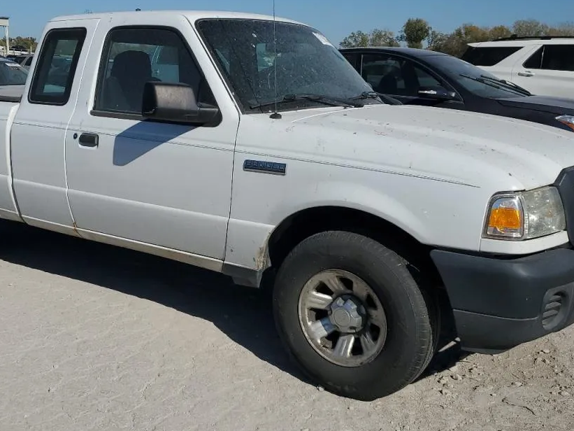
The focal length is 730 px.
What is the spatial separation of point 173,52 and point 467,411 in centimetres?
266

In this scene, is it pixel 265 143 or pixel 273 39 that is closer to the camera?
pixel 265 143

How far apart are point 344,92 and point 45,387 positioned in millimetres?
2552

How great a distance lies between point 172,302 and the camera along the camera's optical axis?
5131 millimetres

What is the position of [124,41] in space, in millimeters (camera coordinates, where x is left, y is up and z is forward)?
(1058, 1134, 4673)

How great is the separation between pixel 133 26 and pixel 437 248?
248 cm

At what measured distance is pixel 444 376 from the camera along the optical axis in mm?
4148

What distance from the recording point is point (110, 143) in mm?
4506

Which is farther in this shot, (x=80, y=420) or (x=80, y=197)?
(x=80, y=197)

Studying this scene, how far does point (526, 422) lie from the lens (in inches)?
144

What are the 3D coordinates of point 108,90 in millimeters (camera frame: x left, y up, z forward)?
(1169, 816, 4676)

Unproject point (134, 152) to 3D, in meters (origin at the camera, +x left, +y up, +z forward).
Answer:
(0.93, 0.38, 4.40)

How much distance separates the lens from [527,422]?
3.67 metres

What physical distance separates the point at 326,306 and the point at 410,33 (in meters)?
32.7

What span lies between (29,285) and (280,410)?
2.63m

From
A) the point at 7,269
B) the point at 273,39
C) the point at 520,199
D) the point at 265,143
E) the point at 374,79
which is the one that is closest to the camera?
the point at 520,199

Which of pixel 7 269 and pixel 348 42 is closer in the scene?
pixel 7 269

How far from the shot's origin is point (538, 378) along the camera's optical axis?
4.13 metres

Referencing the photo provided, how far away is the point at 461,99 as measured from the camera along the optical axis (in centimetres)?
786

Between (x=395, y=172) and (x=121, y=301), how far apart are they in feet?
8.08

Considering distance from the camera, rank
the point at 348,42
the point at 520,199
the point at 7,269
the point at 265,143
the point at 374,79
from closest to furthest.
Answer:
the point at 520,199
the point at 265,143
the point at 7,269
the point at 374,79
the point at 348,42

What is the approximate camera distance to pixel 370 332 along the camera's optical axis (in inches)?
148

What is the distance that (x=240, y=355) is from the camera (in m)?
4.32
